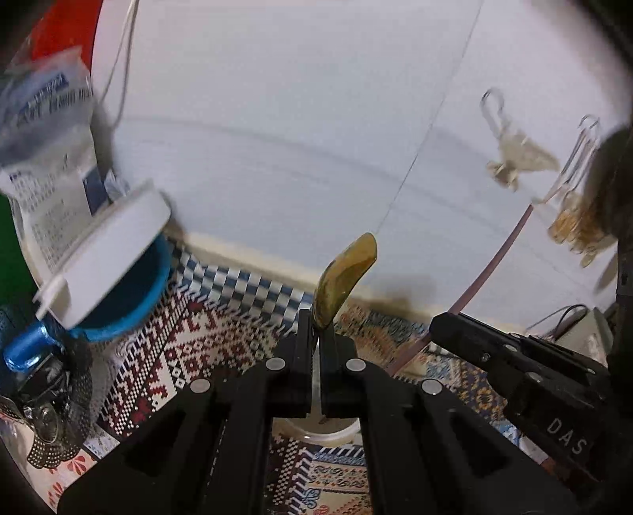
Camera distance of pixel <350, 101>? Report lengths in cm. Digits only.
17.5
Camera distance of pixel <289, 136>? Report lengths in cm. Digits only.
20.5
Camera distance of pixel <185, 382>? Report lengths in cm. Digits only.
21.4
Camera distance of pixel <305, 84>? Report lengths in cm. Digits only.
17.0
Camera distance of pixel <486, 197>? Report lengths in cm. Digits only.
20.8
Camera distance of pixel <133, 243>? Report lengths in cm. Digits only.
15.2
